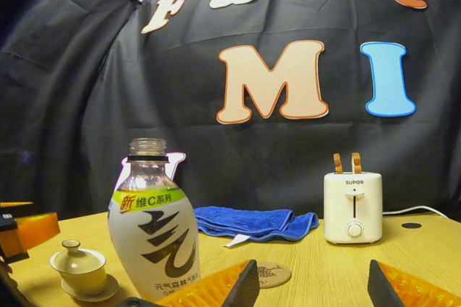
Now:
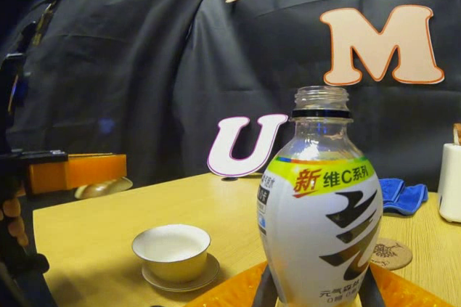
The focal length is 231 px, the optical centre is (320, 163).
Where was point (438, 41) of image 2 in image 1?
[325, 75]
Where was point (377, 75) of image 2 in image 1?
[265, 112]
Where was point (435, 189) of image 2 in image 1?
[322, 215]
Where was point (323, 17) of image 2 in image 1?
[221, 55]
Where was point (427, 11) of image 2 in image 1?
[319, 46]
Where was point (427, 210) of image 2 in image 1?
[315, 235]
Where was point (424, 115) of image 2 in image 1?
[308, 147]
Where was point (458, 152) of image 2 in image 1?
[333, 180]
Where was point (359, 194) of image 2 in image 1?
[160, 213]
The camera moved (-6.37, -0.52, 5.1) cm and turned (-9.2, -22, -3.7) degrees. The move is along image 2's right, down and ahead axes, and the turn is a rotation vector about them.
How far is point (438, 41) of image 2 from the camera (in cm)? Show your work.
Same point in image 1: (325, 75)
Lens distortion: too large to triangulate
Depth by eye ≈ 55.8 cm
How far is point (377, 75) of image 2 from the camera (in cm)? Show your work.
Same point in image 1: (265, 112)
Lens distortion: too large to triangulate
Depth by eye ≈ 66.5 cm
